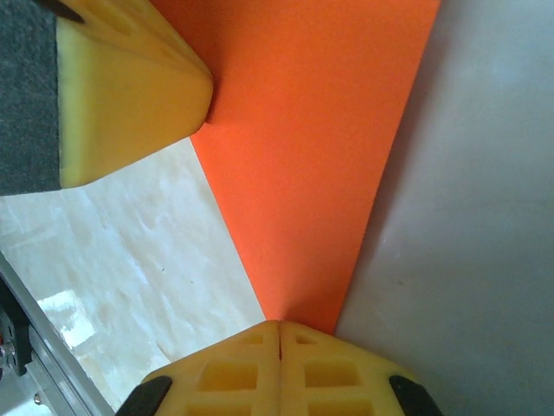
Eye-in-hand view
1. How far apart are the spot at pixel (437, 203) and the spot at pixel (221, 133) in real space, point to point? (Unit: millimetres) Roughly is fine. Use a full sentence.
The spot at pixel (221, 133) lies at a distance from the spot at pixel (437, 203) of about 57 mm.
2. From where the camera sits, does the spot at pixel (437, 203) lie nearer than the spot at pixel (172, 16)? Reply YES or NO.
YES
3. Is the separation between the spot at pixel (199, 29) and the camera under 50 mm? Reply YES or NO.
NO
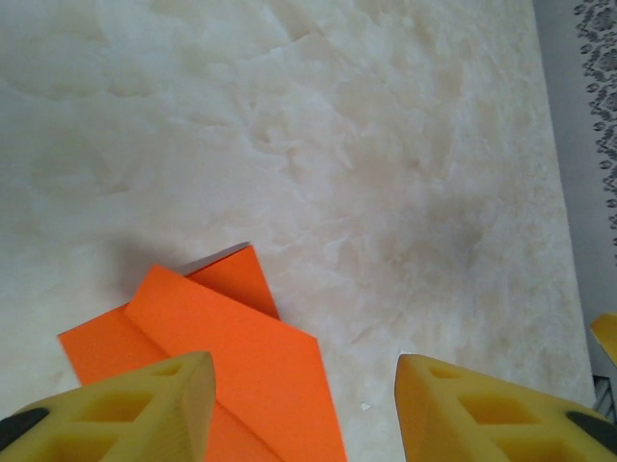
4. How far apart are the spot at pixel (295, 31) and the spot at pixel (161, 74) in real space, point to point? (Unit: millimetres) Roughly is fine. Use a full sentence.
The spot at pixel (161, 74) lies at a distance from the spot at pixel (295, 31) of about 103 mm.
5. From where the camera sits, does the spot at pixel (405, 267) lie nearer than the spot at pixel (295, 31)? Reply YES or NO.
NO
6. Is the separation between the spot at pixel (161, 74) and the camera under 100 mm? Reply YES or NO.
NO
